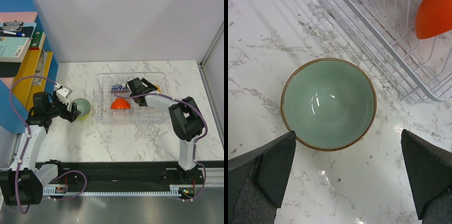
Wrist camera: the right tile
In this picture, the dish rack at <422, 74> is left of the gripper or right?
right
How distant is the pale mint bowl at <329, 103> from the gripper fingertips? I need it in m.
0.135
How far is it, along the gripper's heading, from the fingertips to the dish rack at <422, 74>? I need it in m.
0.182
